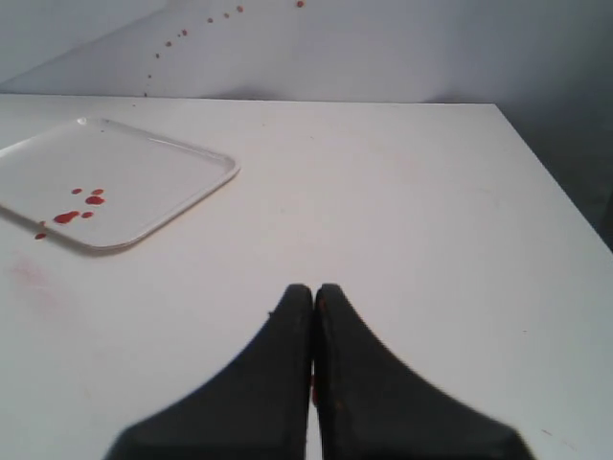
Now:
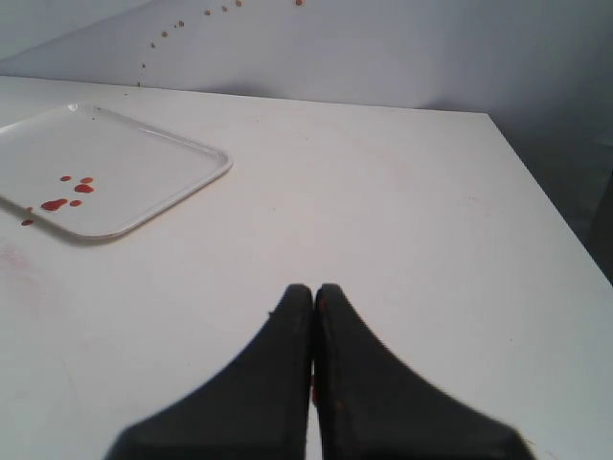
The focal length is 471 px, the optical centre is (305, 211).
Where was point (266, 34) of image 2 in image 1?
[268, 38]
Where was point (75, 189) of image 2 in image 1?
[86, 201]
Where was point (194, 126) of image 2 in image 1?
[201, 133]
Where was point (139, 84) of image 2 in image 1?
[146, 95]
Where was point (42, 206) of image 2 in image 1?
[54, 219]
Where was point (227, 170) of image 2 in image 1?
[234, 174]
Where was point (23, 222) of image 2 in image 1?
[36, 236]
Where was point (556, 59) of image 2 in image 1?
[562, 46]
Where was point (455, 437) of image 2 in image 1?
on the gripper
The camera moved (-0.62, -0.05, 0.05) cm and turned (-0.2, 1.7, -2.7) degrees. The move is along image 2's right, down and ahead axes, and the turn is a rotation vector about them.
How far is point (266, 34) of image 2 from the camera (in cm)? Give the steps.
Same point in image 1: (268, 38)
Lens distortion: small
With the camera's turn undone = (268, 38) rotated by (0.2, -1.7, 2.7) degrees = (262, 34)
Shift in x = 262 - 266 = -4 px, too small to triangulate
Depth ≈ 66.3 cm
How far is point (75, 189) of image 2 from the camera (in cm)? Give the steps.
Same point in image 1: (86, 201)
Lens distortion: small
With the camera's turn undone = (86, 201) rotated by (0.2, -1.7, 2.7) degrees = (70, 188)
Shift in x = 70 - 75 = -5 px, too small to triangulate
Depth ≈ 46.9 cm
